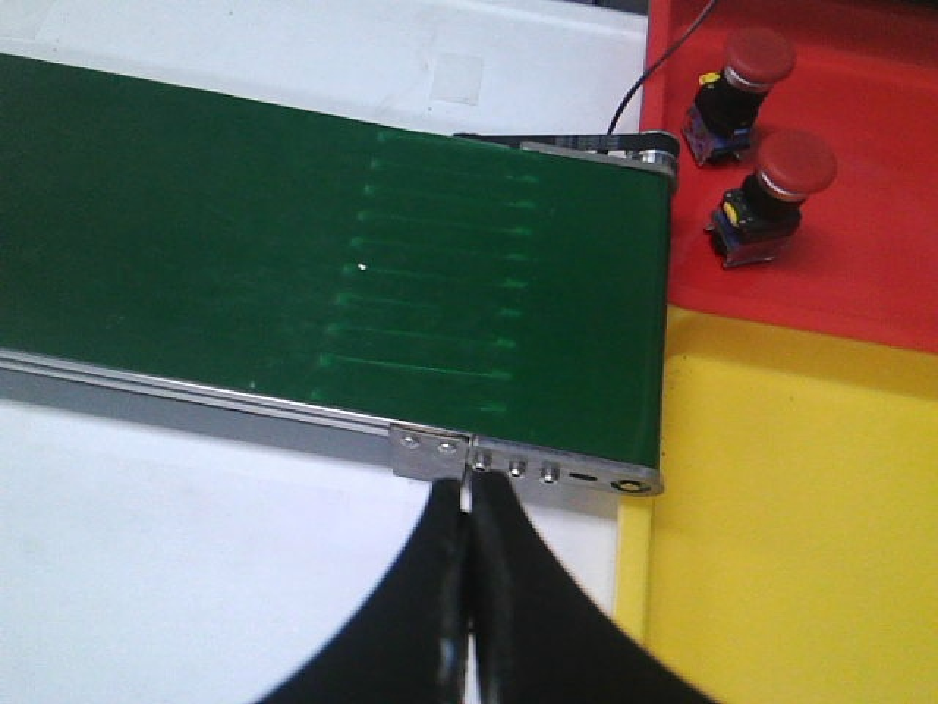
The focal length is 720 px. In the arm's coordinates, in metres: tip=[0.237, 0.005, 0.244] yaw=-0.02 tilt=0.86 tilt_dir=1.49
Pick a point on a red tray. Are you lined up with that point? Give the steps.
Red tray: at (855, 275)
Where the gripper would land, going straight down: (445, 659)
Gap right in the picture ≈ 0.235 m
Gap up in the picture ≈ 0.201 m
Picture right, in the arm's axes = (cos(yaw), sin(yaw)) = (cos(-0.02), sin(-0.02)) = (1.000, -0.020)
Picture up, in the arm's axes = (-sin(yaw), cos(yaw)) = (0.020, 1.000)
Move = gap right * picture right + gap up * picture up = 0.235 * (1.000, -0.020) + 0.201 * (0.020, 1.000) = (0.239, 0.196) m
Goal = tip + move = (0.237, 0.005) + (0.239, 0.196) = (0.476, 0.201) m
Distance to move = sqrt(0.239^2 + 0.196^2) = 0.309 m
Lined up (within 0.02 m)? 0.309 >= 0.02, so no
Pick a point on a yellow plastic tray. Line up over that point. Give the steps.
Yellow plastic tray: at (780, 572)
Where the gripper would land, going straight down: (445, 659)
Gap right in the picture ≈ 0.157 m
Gap up in the picture ≈ 0.037 m
Picture right, in the arm's axes = (cos(yaw), sin(yaw)) = (cos(-0.02), sin(-0.02)) = (1.000, -0.020)
Picture up, in the arm's axes = (-sin(yaw), cos(yaw)) = (0.020, 1.000)
Move = gap right * picture right + gap up * picture up = 0.157 * (1.000, -0.020) + 0.037 * (0.020, 1.000) = (0.158, 0.034) m
Goal = tip + move = (0.237, 0.005) + (0.158, 0.034) = (0.395, 0.039) m
Distance to move = sqrt(0.158^2 + 0.034^2) = 0.162 m
Lined up to begin with (within 0.02 m)? 0.162 >= 0.02, so no
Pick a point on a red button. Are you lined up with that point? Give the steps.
Red button: at (759, 55)
Where the gripper would land, going straight down: (445, 659)
Gap right in the picture ≈ 0.164 m
Gap up in the picture ≈ 0.286 m
Picture right, in the arm's axes = (cos(yaw), sin(yaw)) = (cos(-0.02), sin(-0.02)) = (1.000, -0.020)
Picture up, in the arm's axes = (-sin(yaw), cos(yaw)) = (0.020, 1.000)
Move = gap right * picture right + gap up * picture up = 0.164 * (1.000, -0.020) + 0.286 * (0.020, 1.000) = (0.170, 0.283) m
Goal = tip + move = (0.237, 0.005) + (0.170, 0.283) = (0.407, 0.288) m
Distance to move = sqrt(0.170^2 + 0.283^2) = 0.330 m
Lined up (within 0.02 m)? 0.330 >= 0.02, so no
